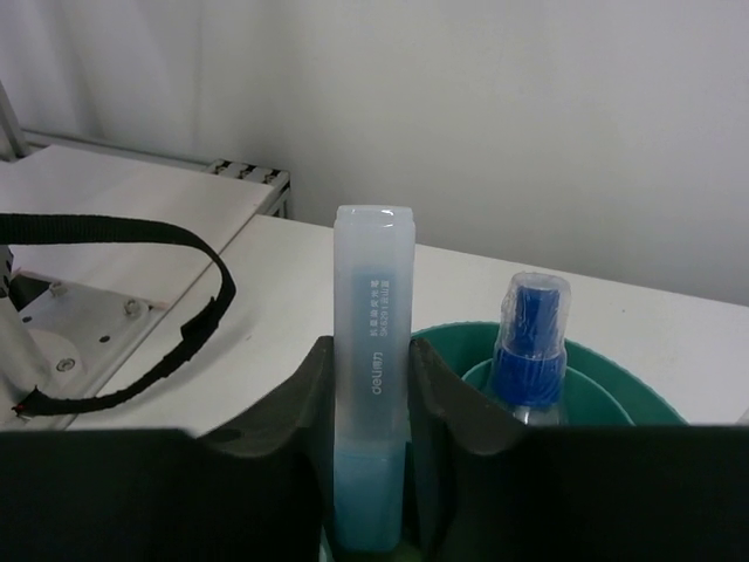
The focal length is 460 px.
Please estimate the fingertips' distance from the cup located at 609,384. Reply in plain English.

Right now, the cup located at 609,384 is 12.5 centimeters from the gripper tips.

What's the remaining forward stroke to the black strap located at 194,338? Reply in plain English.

The black strap located at 194,338 lies ahead of the gripper tips, along the gripper axis, by 7.5 centimeters.

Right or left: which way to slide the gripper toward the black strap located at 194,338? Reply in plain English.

The black strap located at 194,338 lies to the gripper's left.

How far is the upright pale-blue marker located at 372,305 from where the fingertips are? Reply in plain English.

The gap between the jaw tips and the upright pale-blue marker located at 372,305 is about 2.3 centimeters.

